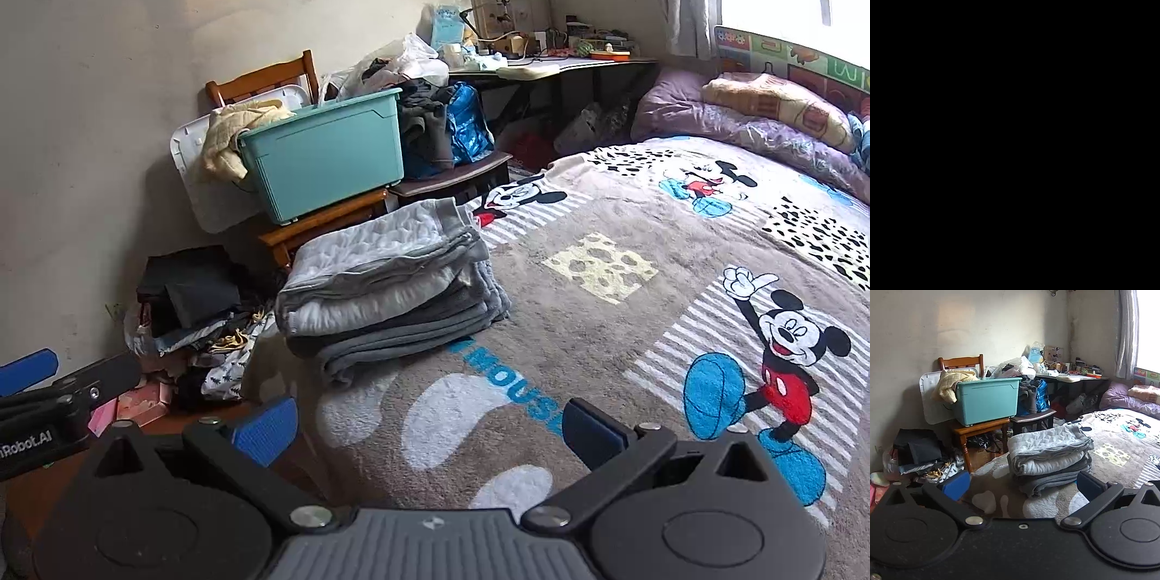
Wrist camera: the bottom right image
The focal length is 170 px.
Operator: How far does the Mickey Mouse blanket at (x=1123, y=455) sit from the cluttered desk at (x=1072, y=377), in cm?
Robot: Around 95.9 cm.
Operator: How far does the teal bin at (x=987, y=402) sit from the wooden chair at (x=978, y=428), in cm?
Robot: Around 18.4 cm.
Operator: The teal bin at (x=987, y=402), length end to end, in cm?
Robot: Around 45.2 cm.
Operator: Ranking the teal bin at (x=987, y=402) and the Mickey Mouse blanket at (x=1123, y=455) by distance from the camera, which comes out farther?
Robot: The teal bin.
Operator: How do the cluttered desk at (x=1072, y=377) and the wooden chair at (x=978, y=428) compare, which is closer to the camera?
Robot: The wooden chair.
